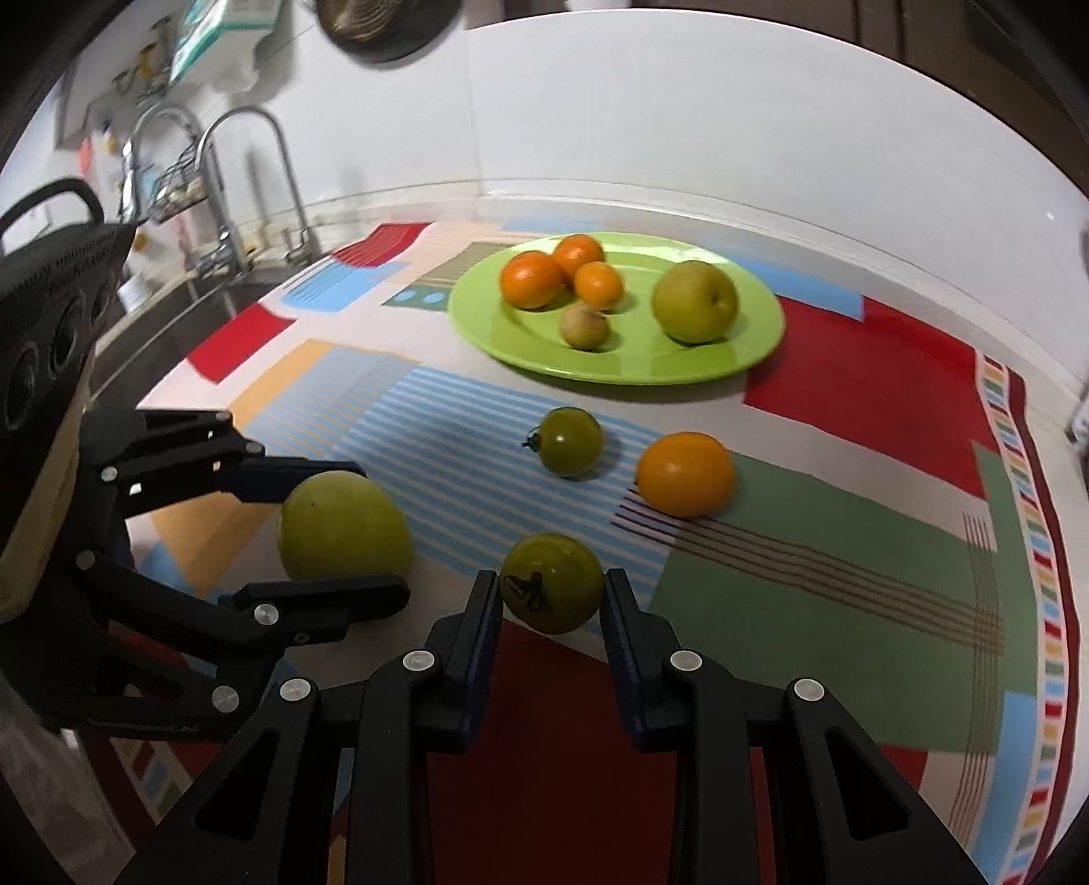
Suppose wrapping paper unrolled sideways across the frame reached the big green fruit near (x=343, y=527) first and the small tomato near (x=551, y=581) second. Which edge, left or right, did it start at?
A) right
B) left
B) left
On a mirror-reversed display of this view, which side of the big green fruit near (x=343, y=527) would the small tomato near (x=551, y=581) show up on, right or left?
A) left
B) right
A) left
